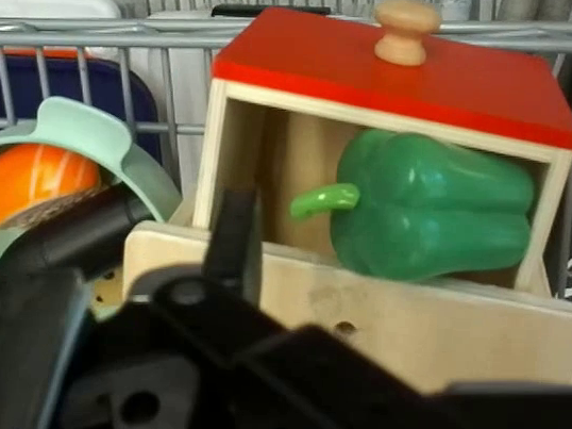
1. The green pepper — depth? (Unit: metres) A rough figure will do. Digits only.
0.21
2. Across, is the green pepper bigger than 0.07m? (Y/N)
N
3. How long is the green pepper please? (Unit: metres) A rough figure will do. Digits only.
0.07
